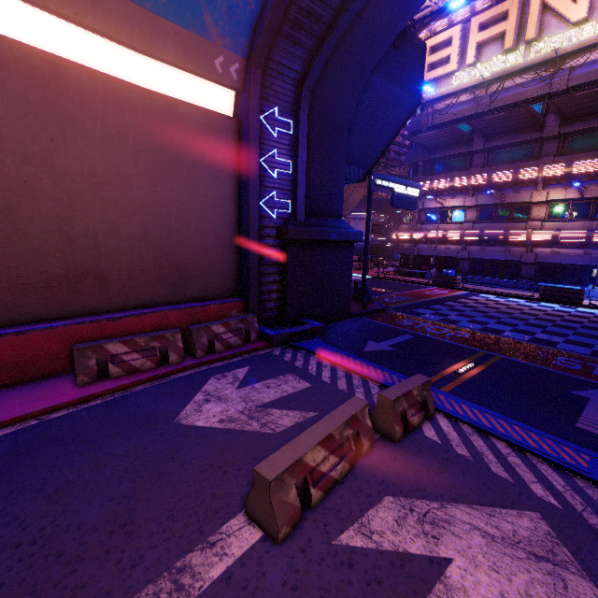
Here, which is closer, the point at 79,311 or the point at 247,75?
the point at 79,311

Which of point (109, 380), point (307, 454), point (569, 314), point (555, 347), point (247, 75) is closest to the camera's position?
point (307, 454)

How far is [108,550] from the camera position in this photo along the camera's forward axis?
3520 millimetres

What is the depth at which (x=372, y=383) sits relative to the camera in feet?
25.9

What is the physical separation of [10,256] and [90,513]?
628cm

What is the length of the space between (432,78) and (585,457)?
105ft

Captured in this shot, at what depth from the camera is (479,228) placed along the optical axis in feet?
87.4

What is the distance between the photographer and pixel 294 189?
38.4 ft

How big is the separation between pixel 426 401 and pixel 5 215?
1023 cm

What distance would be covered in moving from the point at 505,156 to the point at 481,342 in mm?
21989

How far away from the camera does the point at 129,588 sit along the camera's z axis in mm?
3154

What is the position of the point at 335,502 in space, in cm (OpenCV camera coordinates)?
(53, 290, 427)

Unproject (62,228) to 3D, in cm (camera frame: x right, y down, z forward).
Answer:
(-602, -179, 759)

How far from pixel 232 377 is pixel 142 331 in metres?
3.23

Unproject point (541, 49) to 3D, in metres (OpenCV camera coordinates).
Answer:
(17.41, -17.95, 21.47)

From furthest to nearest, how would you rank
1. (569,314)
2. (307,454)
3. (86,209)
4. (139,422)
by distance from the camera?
(569,314) → (86,209) → (139,422) → (307,454)

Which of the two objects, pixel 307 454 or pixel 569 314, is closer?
pixel 307 454

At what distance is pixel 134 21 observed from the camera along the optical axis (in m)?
7.62

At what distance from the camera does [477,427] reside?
603 cm

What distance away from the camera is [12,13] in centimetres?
659

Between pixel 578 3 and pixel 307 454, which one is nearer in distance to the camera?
pixel 307 454

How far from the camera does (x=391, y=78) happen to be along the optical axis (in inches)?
546

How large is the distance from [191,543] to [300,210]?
34.6ft
